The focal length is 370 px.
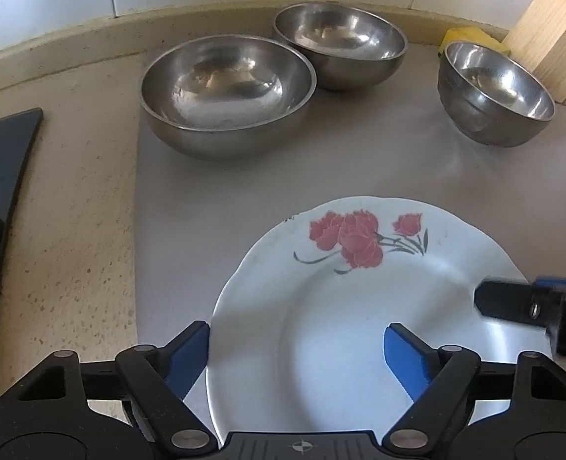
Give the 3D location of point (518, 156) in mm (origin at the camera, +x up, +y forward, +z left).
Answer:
(69, 282, -211)

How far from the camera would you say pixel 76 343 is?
17.1 cm

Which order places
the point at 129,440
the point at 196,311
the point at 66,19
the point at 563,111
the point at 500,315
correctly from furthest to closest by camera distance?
1. the point at 563,111
2. the point at 66,19
3. the point at 196,311
4. the point at 500,315
5. the point at 129,440

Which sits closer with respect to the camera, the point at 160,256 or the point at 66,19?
the point at 160,256

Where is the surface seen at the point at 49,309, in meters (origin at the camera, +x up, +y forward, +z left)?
(-0.044, 0.179, 0.135)

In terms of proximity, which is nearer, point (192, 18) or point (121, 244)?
point (121, 244)

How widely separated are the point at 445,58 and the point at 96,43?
0.316 metres

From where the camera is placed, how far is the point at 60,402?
66mm

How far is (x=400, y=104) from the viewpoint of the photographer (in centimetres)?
30.1

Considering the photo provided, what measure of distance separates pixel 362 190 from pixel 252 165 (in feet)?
0.246

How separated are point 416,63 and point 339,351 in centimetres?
32.3

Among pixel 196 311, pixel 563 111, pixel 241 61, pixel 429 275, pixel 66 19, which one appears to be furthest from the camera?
pixel 563 111

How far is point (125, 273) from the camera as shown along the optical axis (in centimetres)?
19.6

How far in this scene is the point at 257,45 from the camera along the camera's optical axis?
0.248 m

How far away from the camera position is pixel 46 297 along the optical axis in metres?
0.183

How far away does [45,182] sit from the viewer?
0.752 ft

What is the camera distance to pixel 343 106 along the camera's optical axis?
0.290 metres

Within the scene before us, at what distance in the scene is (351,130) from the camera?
27.4cm

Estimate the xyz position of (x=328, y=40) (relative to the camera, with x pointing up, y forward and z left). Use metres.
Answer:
(0.169, 0.300, -0.039)

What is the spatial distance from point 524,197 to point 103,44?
406mm

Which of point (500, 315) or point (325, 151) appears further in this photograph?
point (325, 151)

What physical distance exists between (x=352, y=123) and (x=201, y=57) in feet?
0.410

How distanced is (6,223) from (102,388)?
19.0 cm
